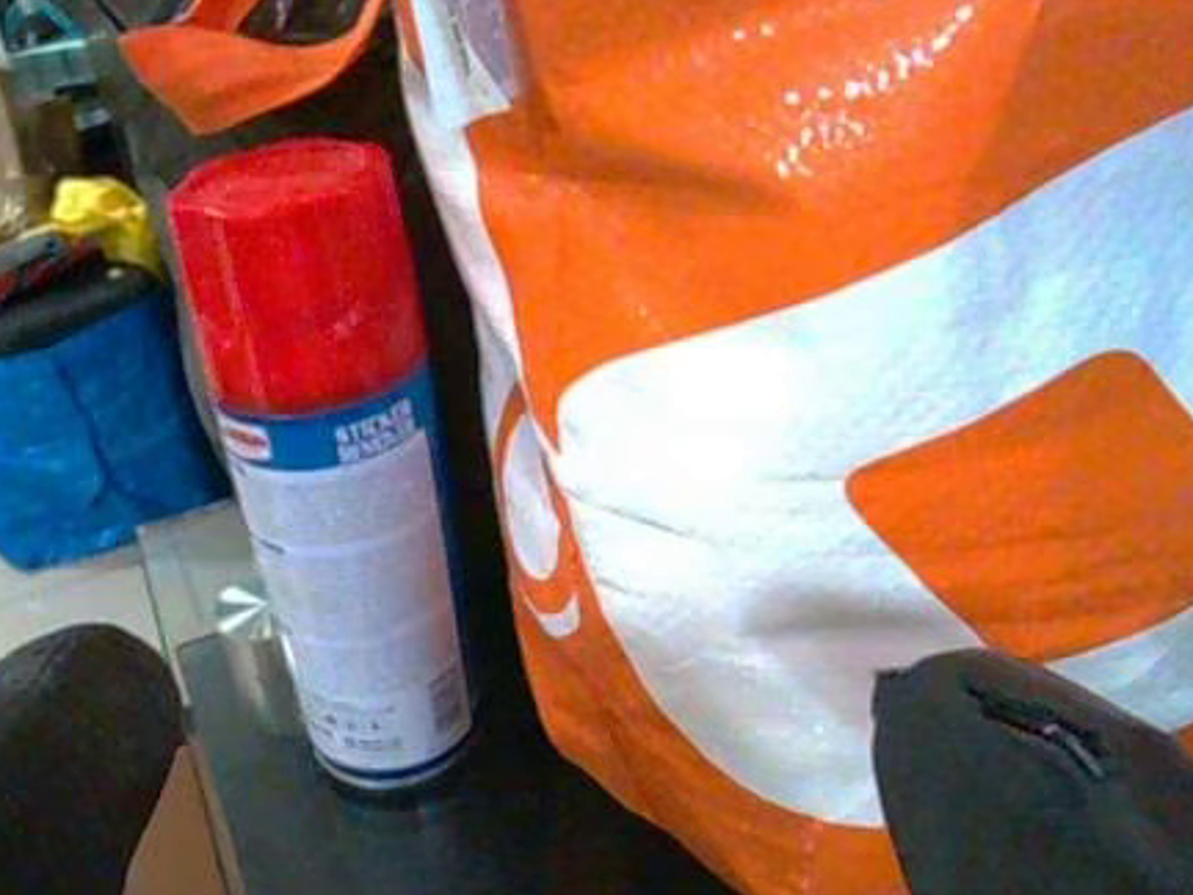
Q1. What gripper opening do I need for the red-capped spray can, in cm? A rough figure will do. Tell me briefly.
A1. I'd estimate 6 cm.

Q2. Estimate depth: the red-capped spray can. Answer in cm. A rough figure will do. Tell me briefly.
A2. 25 cm or so.

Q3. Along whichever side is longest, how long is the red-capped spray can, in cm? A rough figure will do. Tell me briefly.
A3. Somewhere around 19 cm.

